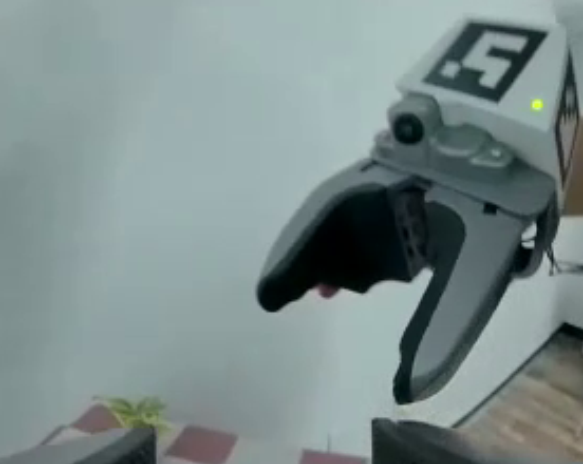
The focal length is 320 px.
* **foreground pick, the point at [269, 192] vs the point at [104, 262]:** the point at [104, 262]
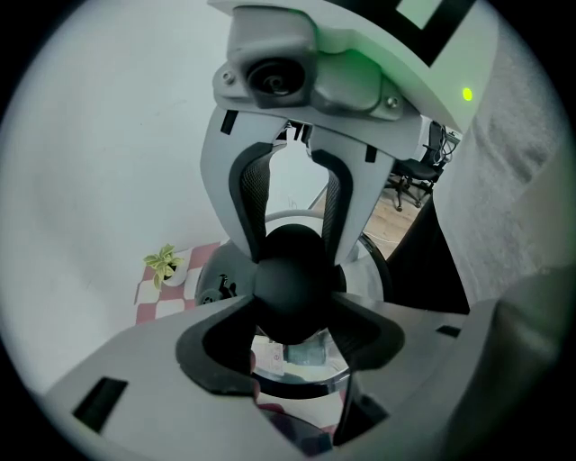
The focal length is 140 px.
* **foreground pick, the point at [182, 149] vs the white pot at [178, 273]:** the white pot at [178, 273]
